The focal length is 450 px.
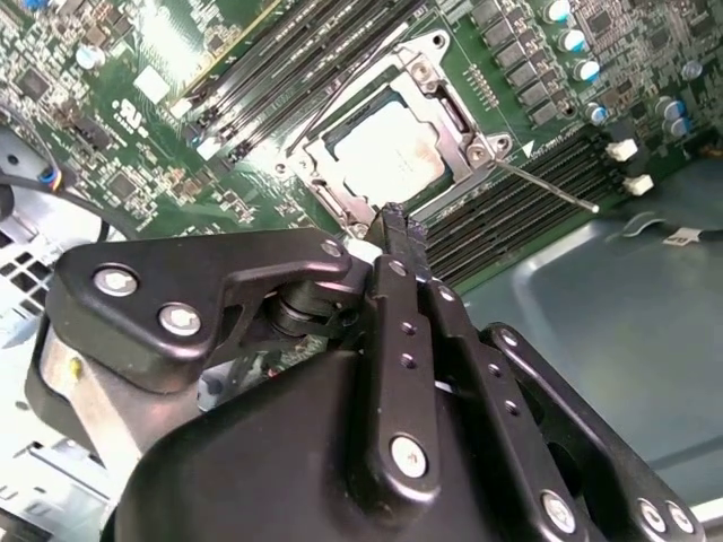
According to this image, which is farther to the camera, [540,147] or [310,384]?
[540,147]

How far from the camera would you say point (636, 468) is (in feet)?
0.290

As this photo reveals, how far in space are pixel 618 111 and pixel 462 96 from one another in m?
0.073

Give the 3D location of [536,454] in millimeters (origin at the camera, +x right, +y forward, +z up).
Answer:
(29, 74, -31)

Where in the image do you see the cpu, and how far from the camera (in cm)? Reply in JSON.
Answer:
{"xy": [389, 147], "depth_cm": 21.0}

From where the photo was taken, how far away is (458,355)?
0.320 feet

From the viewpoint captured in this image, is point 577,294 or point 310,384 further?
point 577,294

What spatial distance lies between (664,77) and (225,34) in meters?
0.196

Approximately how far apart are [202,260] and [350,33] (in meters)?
0.148

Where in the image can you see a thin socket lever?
(548, 189)

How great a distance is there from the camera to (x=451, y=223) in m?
0.234

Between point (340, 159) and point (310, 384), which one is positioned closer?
point (310, 384)

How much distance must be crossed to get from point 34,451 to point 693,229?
1.065ft

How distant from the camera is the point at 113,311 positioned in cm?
6.5

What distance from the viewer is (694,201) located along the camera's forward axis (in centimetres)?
19.8

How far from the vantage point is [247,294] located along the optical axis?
92mm

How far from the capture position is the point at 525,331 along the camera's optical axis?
0.686 feet

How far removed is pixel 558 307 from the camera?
209mm

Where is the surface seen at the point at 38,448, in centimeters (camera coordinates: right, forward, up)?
(-16.0, 22.1, -9.0)
